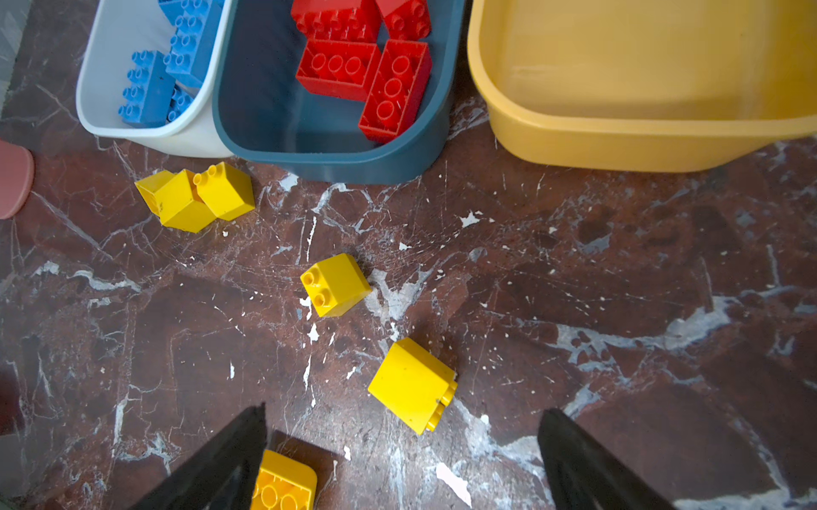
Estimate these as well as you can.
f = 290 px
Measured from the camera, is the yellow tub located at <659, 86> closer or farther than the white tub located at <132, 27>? closer
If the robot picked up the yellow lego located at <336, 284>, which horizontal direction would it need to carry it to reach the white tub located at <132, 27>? left
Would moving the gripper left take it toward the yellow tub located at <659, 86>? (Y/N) N
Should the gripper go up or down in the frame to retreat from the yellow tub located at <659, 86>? down
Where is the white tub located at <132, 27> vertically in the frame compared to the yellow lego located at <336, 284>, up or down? up
